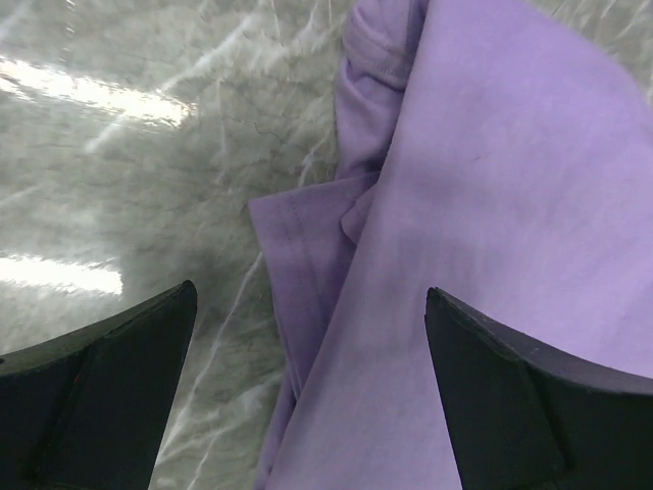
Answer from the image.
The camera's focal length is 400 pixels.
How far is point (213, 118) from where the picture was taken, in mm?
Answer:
159 mm
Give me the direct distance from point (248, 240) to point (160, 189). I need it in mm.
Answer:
41 mm
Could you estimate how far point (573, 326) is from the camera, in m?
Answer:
0.209 m
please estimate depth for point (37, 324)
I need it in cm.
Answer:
15.8 cm
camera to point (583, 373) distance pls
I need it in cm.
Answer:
7.2 cm
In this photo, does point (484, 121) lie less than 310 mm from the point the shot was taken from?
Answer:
yes
